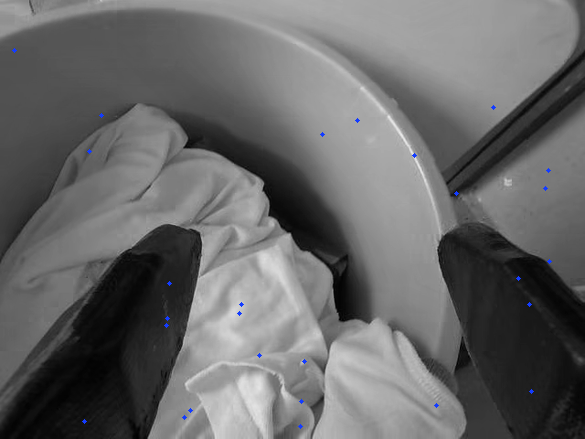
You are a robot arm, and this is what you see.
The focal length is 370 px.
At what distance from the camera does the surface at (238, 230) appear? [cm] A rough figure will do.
25
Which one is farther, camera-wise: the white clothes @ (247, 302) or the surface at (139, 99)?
surface at (139, 99)
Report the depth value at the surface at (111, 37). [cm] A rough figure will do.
23
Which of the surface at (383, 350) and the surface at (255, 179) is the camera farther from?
surface at (255, 179)
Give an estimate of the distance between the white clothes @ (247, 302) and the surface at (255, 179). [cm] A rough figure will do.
10
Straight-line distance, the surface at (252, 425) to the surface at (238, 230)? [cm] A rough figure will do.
12
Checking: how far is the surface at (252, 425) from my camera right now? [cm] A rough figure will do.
18
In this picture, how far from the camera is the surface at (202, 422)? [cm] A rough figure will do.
19
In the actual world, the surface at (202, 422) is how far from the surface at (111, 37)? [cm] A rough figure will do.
23
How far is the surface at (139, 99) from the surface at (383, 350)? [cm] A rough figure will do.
24
